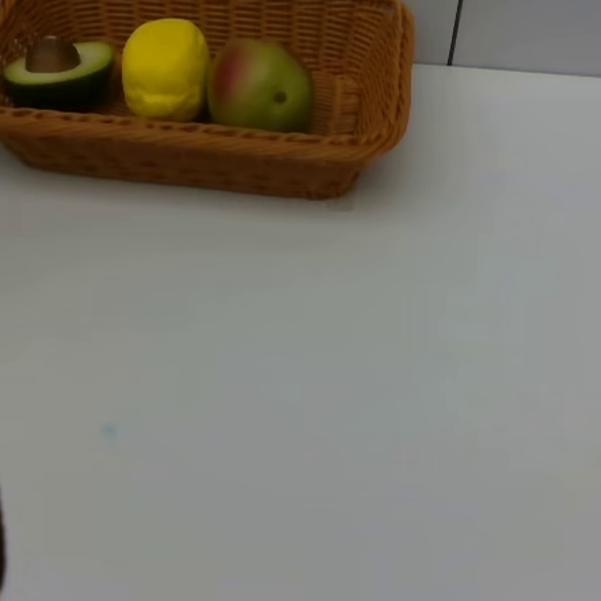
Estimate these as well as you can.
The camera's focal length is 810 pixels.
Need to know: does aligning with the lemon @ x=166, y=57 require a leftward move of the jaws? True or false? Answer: true
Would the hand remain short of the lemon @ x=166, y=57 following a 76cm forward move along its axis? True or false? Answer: false
